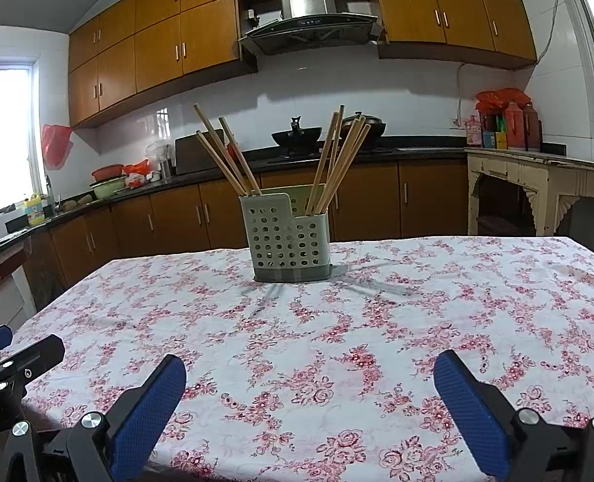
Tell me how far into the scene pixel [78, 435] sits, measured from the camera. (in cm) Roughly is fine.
5 centimeters

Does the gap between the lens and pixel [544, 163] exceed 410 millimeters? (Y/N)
Y

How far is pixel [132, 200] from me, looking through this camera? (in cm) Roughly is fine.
179 centimeters

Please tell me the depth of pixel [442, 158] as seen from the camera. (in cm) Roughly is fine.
146 centimeters

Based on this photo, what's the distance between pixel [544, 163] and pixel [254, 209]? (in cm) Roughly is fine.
90 centimeters

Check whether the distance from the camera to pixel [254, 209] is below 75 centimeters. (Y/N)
Y

